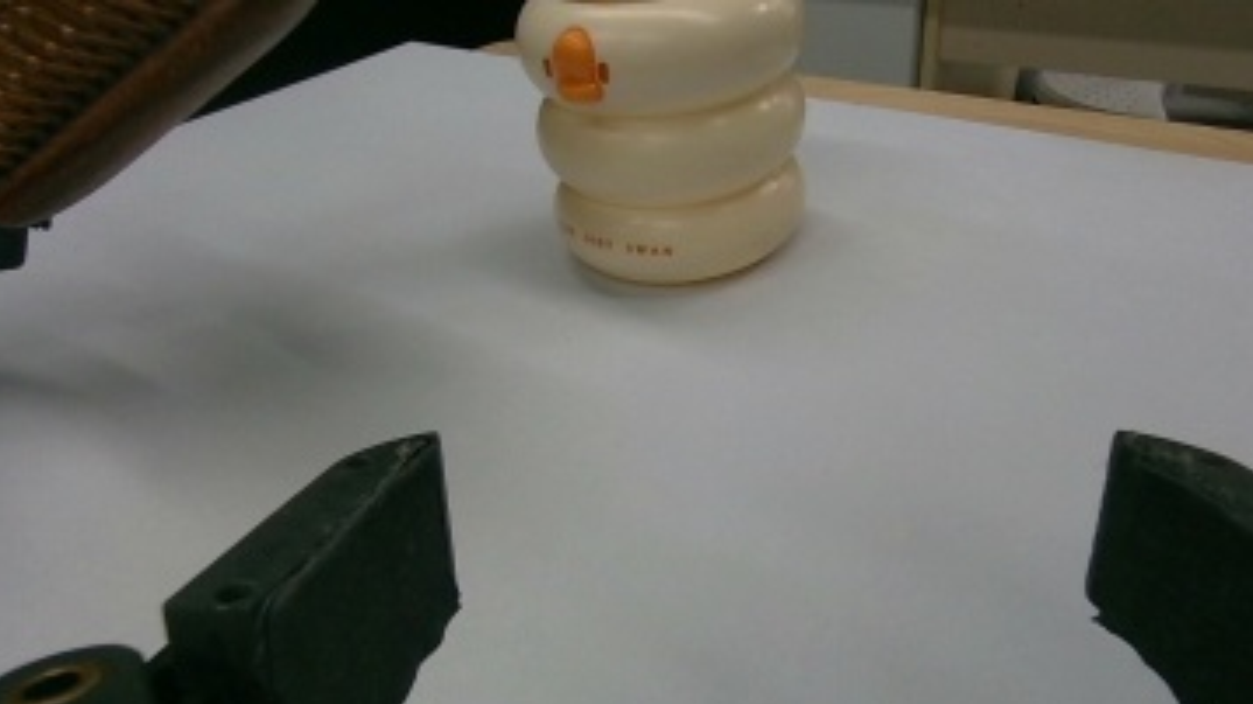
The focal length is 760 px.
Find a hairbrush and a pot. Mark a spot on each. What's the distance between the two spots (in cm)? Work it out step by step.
Hairbrush: at (89, 82), depth ≈ 19.5 cm
Pot: at (670, 141), depth ≈ 25.4 cm
Offset across the image ≈ 14.7 cm
Depth offset = 25.4 - 19.5 = 5.9 cm
Straight-line distance = sqrt(offset across the image^2 + depth offset^2) = sqrt(14.7^2 + 5.9^2) = 15.8 cm
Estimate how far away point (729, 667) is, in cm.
17.0
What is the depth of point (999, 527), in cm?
19.3
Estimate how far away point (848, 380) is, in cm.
24.3
